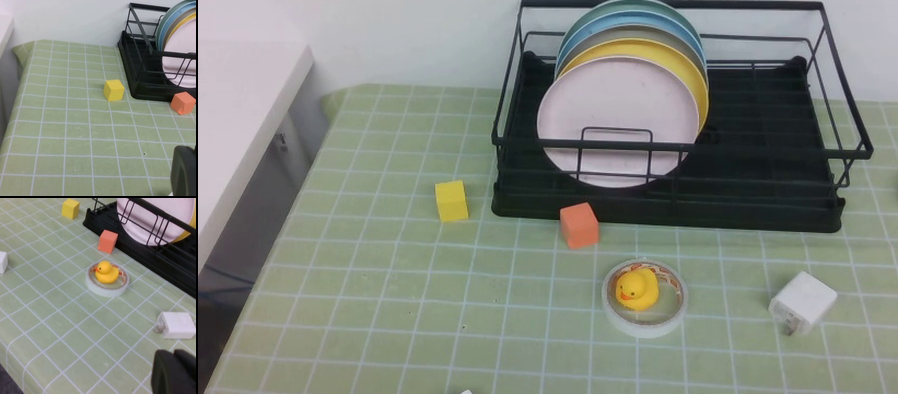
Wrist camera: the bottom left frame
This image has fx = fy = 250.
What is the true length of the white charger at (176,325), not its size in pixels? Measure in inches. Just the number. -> 2.7
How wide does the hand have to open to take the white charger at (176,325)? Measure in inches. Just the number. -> 1.9
